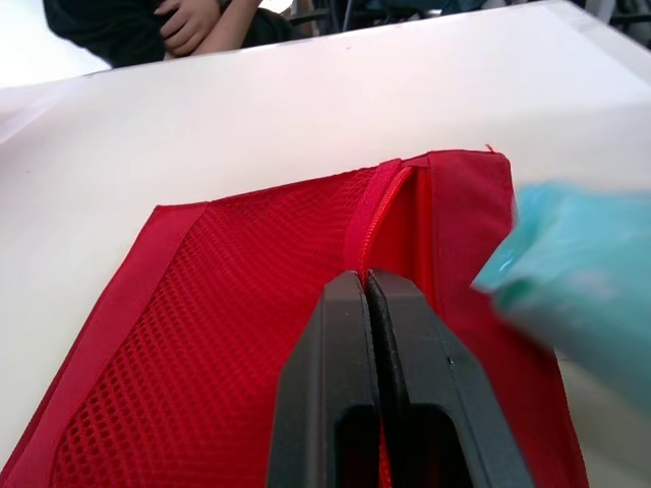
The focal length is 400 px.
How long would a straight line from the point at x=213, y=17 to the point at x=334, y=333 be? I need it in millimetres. 857 mm.
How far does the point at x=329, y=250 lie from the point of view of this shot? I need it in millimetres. 136 mm.
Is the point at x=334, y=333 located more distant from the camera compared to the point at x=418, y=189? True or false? False.
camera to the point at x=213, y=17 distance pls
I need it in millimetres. 759 mm.
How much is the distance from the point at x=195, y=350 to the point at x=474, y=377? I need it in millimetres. 97 mm.
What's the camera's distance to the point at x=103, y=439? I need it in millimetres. 118 mm.
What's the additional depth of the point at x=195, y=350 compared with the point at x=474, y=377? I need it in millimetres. 69 mm.
